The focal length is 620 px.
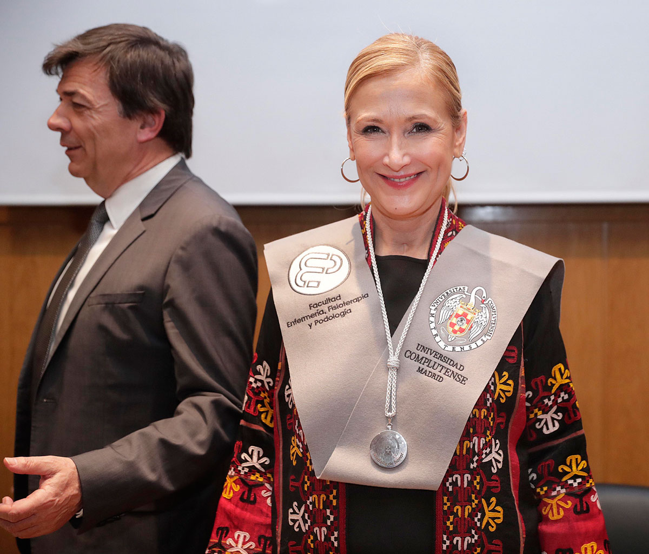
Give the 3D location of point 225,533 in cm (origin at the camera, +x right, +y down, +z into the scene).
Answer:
(-17, 43, 104)

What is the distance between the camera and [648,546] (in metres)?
1.33

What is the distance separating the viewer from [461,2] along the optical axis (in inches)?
74.7

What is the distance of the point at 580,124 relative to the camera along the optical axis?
185 centimetres

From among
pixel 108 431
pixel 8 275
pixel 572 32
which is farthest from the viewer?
pixel 8 275

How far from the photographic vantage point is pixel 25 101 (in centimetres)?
223

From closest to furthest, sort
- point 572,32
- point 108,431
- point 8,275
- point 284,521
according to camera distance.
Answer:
1. point 284,521
2. point 108,431
3. point 572,32
4. point 8,275

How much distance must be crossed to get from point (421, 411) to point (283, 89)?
4.48 feet

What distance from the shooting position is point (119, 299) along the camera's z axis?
1.29m

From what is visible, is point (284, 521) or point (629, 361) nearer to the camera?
point (284, 521)

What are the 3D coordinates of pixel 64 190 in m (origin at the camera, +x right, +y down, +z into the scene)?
(-0.93, -0.31, 2.20)

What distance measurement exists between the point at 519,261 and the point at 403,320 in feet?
0.79

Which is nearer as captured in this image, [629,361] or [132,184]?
[132,184]

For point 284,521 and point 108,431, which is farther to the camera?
point 108,431

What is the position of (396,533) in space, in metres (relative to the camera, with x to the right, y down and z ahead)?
(0.11, 0.40, 0.96)

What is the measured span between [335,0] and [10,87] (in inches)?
47.9

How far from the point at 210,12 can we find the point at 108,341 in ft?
4.22

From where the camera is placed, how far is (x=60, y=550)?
4.26ft

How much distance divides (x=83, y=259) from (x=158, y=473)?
575 millimetres

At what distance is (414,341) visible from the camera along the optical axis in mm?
1031

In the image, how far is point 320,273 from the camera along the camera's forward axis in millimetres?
1152

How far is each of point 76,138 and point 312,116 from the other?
2.55 ft

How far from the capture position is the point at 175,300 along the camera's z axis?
4.11 ft
